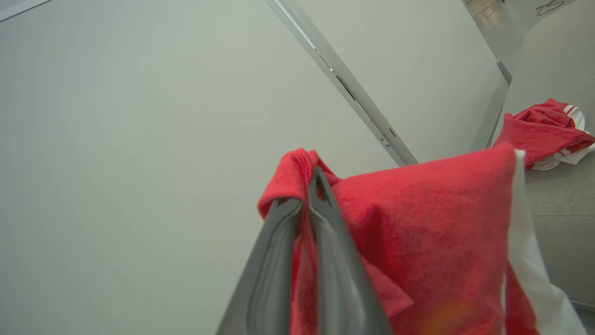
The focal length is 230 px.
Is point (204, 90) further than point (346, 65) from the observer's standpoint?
No

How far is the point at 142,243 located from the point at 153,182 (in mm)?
112

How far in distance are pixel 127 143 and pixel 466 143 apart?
3.558 feet

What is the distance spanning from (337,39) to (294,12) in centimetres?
15.5

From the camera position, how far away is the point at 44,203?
1.118 feet

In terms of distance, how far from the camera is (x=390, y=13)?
0.80m

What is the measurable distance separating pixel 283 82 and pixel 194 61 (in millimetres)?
208

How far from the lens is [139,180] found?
1.345 feet

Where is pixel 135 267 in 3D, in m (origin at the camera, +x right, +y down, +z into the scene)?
(-0.289, 0.192, 0.393)

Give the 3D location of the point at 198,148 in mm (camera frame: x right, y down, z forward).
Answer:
(-202, -24, 463)

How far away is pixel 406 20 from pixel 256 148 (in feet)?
2.53

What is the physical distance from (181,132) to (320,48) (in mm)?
445

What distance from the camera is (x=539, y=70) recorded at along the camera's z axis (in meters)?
0.63

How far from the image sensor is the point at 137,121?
414mm

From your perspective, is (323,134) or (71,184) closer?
(71,184)

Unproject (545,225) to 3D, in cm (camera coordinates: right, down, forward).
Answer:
(43.8, 11.5, 37.1)

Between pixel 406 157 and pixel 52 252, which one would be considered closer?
pixel 52 252

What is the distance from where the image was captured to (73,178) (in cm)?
36.2

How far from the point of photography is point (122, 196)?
396 millimetres

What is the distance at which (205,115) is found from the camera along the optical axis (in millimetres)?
474

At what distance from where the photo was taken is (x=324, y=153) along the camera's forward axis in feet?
1.96
